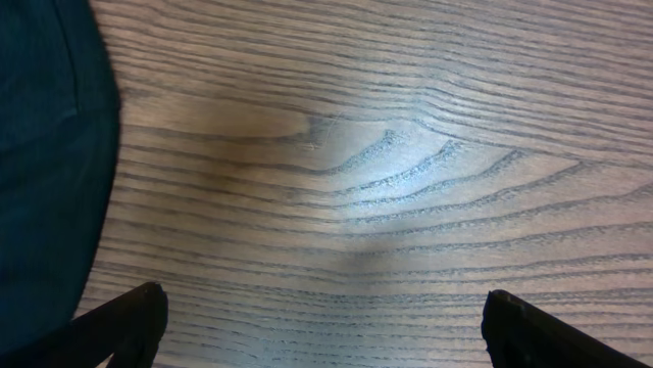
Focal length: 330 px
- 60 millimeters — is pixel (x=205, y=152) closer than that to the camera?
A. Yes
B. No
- B
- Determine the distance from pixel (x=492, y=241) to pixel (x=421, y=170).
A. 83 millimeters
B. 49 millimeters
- B
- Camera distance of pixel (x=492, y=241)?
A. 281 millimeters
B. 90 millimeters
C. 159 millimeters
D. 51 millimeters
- C
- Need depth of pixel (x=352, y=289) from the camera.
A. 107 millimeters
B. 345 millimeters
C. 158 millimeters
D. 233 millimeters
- C
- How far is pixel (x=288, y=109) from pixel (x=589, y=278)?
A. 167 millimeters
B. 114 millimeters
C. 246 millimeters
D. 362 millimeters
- A
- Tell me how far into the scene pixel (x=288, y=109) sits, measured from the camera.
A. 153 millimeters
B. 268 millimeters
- A
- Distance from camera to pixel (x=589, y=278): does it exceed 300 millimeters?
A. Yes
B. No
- B
